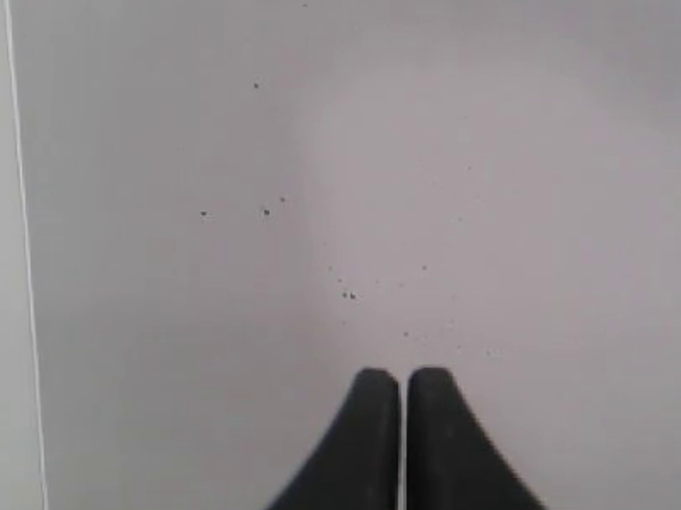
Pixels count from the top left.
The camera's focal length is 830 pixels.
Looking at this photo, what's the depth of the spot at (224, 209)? 97.9 centimetres from the camera.
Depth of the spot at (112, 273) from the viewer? 109.7 centimetres.
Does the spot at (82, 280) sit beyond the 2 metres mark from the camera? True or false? false
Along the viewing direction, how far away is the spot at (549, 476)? Somewhere near 77.8 centimetres.
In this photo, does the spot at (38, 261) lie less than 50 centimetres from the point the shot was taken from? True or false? false
